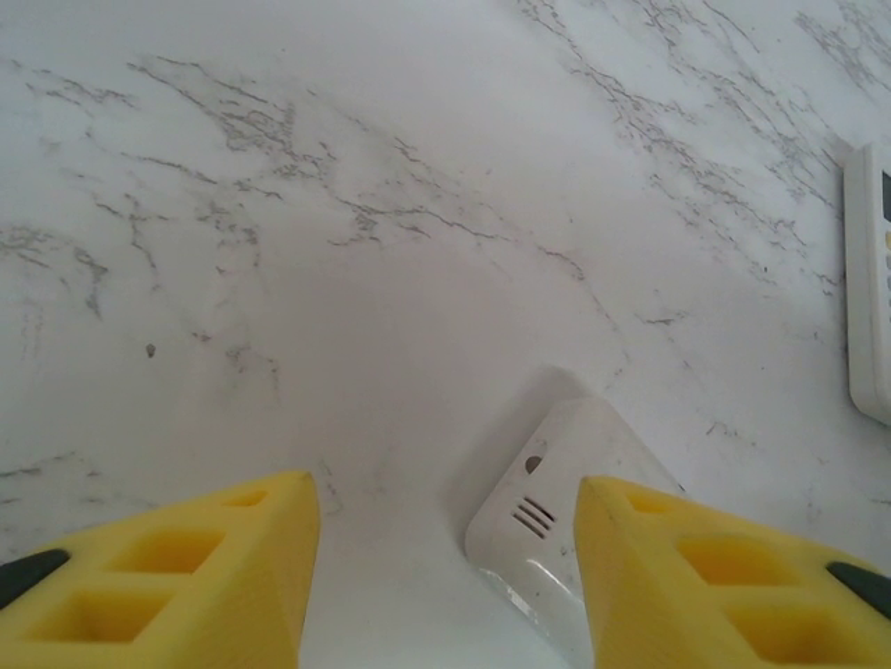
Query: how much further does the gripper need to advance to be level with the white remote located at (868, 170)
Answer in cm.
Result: Around 18.4 cm
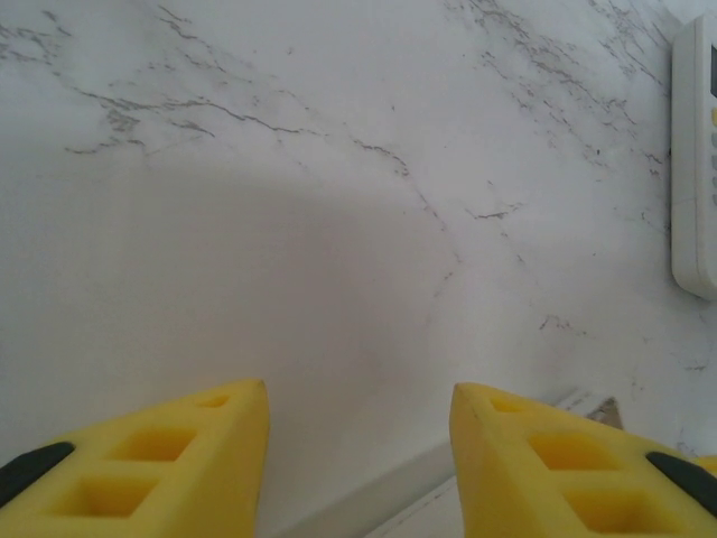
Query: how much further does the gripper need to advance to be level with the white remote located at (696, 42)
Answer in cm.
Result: Around 15.7 cm
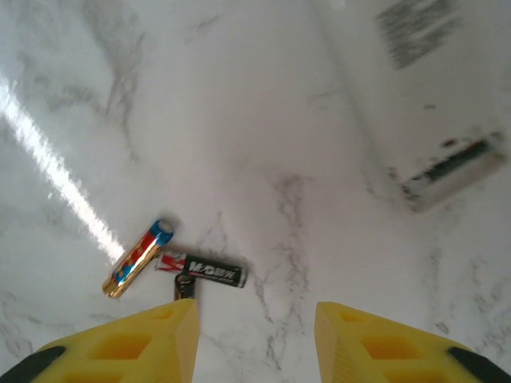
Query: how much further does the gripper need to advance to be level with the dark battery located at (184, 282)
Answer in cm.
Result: Around 4.6 cm
